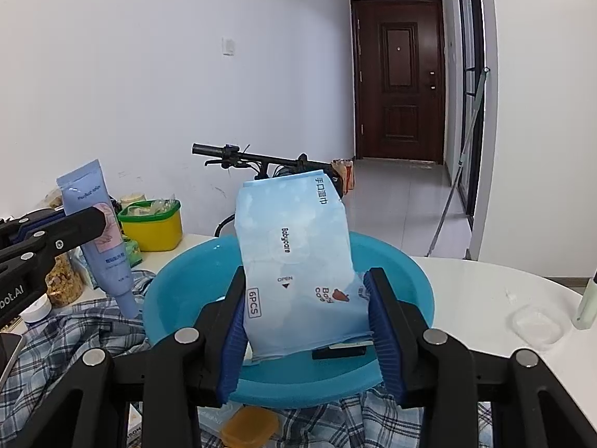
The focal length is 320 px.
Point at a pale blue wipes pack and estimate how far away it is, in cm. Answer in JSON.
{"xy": [306, 299], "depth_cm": 10.0}
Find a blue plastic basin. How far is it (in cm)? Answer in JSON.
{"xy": [219, 254], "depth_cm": 48.0}
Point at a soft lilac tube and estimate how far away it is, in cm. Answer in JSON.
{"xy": [83, 186], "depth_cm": 16.0}
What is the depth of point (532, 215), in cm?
137.9
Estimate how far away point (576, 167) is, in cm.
120.5
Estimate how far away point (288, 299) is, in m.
0.10
